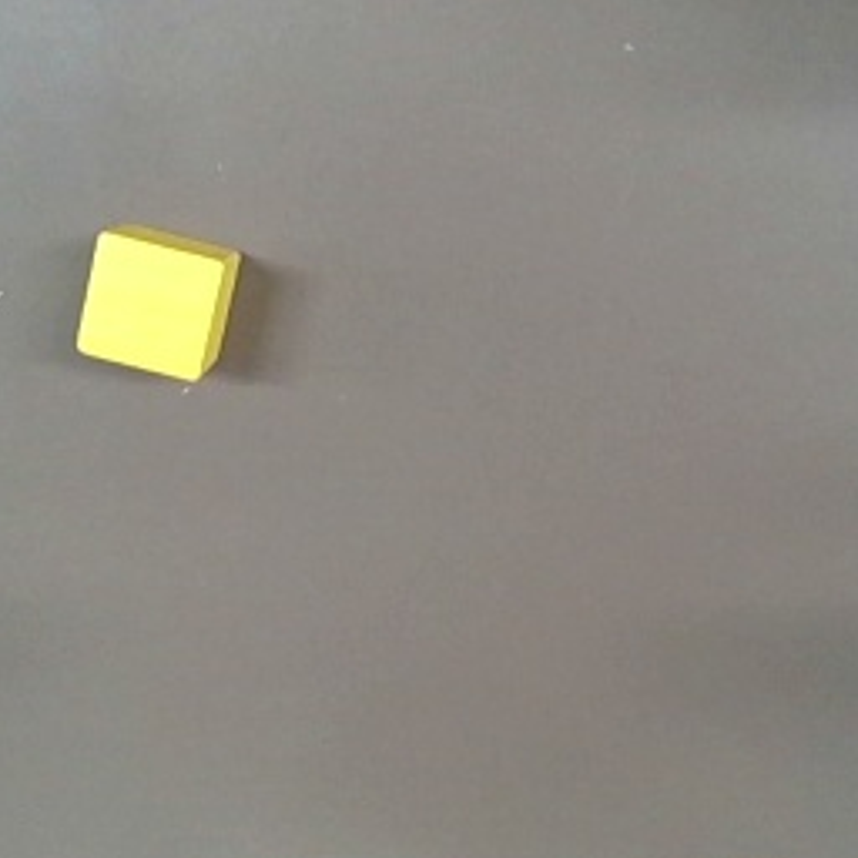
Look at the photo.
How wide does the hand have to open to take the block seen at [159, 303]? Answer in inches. 2.2 in
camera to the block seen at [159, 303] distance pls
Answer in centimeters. 50.3 cm
